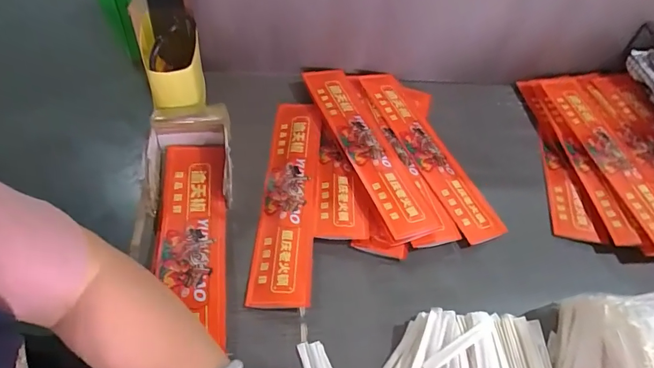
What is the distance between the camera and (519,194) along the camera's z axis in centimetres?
65.5

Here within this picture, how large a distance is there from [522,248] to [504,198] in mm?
89

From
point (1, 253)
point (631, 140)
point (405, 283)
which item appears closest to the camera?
point (1, 253)

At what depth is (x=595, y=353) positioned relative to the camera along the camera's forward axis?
0.425 m

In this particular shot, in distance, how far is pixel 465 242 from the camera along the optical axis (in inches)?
22.36

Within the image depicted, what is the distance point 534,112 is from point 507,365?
1.517 ft

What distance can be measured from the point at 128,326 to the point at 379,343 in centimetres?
27.0

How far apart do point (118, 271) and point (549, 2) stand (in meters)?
0.690

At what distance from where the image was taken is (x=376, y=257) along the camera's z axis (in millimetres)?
545

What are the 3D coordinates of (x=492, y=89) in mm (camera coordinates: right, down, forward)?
(304, -173, 766)

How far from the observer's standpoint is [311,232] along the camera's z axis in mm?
547

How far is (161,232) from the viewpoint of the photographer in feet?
1.716

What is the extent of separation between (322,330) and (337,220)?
140mm

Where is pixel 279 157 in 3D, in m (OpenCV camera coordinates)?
(-0.071, -0.040, 0.624)

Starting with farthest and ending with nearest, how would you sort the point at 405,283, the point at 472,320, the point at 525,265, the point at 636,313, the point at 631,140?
the point at 631,140
the point at 525,265
the point at 405,283
the point at 472,320
the point at 636,313

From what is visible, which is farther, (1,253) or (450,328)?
(450,328)

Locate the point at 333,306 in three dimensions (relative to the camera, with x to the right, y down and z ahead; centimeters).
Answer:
(0.8, 14.4, 49.9)

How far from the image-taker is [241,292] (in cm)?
49.9

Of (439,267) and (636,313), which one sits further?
(439,267)

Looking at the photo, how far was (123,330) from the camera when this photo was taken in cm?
33.4

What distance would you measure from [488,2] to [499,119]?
19.8 centimetres

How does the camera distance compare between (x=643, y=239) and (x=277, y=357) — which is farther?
(x=643, y=239)

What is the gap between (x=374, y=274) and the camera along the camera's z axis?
0.533 meters
